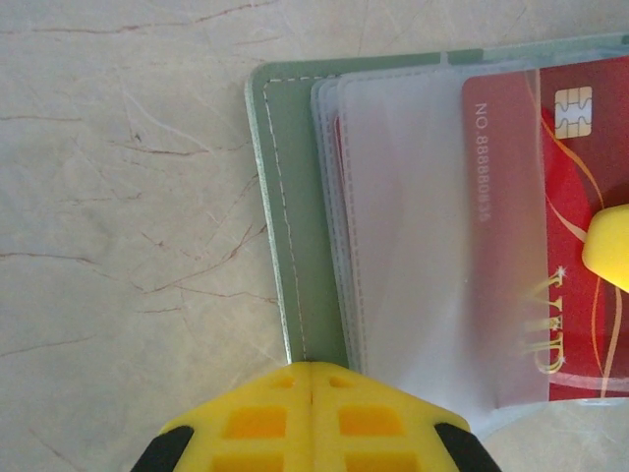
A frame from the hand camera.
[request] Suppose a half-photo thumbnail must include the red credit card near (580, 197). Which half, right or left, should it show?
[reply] Right
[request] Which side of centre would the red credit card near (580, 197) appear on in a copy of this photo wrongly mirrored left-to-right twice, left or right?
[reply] Right
